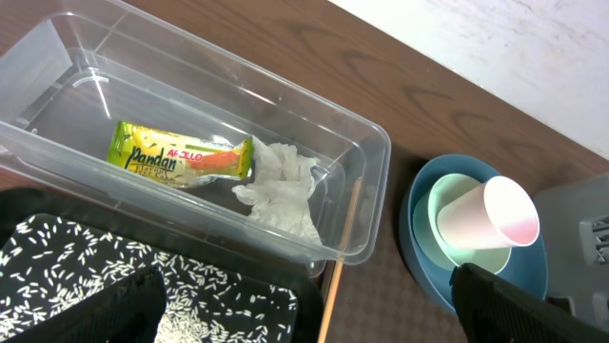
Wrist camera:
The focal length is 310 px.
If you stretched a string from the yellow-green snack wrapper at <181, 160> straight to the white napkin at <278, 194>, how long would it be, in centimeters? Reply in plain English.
About 10.3 centimetres apart.

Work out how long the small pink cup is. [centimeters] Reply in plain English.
Estimated 10.6 centimetres.

